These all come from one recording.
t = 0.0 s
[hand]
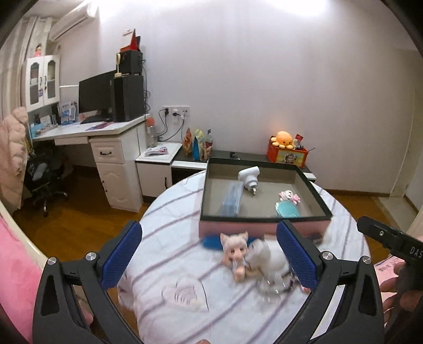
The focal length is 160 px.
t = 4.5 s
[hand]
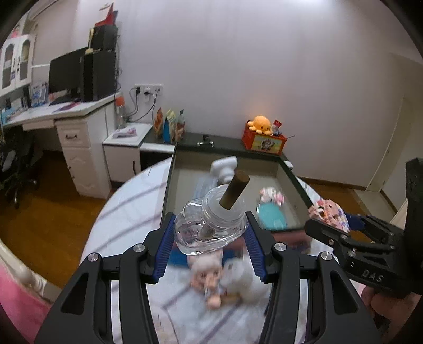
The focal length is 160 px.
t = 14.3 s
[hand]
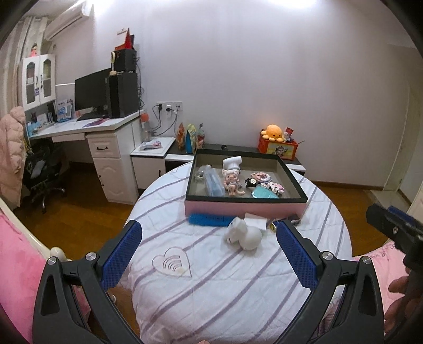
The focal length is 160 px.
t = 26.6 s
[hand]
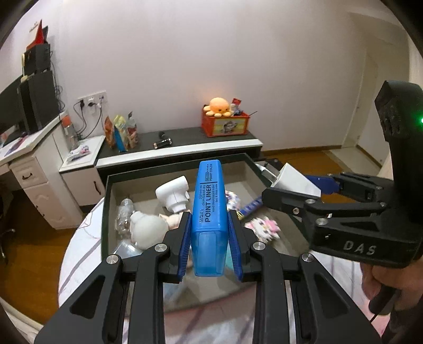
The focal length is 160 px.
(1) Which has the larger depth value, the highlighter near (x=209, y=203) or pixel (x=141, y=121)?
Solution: Pixel (x=141, y=121)
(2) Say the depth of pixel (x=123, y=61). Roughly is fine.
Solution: 805 mm
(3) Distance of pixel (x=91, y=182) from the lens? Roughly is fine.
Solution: 874 mm
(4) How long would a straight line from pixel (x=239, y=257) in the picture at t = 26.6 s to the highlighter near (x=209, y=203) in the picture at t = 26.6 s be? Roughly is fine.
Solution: 51 mm
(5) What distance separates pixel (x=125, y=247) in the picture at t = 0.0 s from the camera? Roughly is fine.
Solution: 79 mm
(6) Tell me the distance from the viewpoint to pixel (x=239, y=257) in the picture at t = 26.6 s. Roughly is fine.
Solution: 72 mm
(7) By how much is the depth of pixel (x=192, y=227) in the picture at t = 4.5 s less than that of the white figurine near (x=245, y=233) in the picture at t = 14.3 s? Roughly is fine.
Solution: 155 mm
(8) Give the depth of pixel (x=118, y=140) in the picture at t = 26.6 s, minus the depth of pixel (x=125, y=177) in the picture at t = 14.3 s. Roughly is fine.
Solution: -258 mm
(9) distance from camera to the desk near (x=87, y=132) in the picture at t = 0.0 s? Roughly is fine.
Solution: 925 mm
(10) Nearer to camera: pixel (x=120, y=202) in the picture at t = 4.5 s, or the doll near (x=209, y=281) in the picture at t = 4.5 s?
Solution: The doll near (x=209, y=281) in the picture at t = 4.5 s
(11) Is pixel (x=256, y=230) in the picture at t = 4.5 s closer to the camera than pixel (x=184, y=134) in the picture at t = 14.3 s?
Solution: Yes
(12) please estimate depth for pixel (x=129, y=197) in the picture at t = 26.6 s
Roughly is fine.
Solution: 281 mm
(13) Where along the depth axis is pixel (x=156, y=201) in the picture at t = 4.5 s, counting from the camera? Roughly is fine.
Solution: 295 mm
